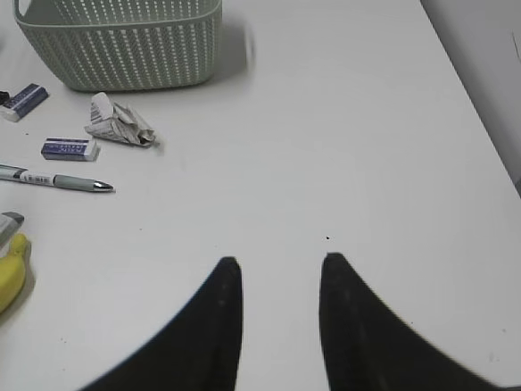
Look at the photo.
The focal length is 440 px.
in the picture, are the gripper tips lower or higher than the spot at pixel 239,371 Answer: higher
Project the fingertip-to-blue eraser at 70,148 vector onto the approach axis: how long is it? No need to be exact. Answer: approx. 13in
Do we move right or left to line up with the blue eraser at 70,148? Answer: left
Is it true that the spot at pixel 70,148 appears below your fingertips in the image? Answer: no
